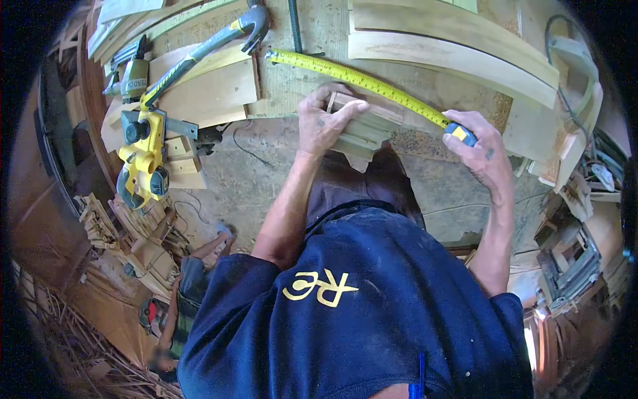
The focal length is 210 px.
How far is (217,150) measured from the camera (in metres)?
1.307

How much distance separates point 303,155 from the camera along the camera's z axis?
0.333m

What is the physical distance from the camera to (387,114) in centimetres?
29.3

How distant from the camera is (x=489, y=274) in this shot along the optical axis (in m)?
0.237

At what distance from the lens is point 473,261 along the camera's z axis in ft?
0.952

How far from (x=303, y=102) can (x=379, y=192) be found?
1.160ft

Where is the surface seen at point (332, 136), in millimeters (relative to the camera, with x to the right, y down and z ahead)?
(16, -114, 310)

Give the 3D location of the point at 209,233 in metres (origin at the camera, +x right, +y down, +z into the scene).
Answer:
(-1.186, 0.253, 1.907)

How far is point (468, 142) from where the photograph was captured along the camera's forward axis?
23.8 cm

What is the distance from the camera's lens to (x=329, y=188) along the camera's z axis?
525 millimetres

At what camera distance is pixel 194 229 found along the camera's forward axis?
1.931 m

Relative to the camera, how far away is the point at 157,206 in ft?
5.359

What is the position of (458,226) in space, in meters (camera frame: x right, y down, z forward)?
(1.148, 0.152, 1.461)
